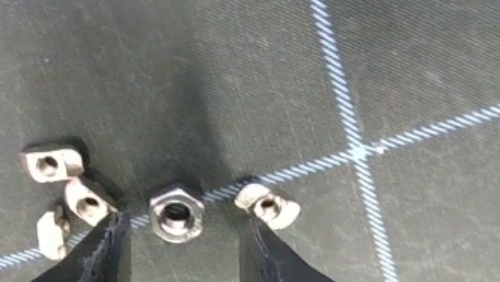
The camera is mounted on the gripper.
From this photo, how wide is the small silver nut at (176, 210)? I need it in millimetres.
14 mm
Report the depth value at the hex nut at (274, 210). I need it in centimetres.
15 cm
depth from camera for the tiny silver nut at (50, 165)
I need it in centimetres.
15 cm
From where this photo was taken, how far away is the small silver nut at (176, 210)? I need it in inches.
6 in
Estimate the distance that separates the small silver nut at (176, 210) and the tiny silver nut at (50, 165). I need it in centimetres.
3 cm
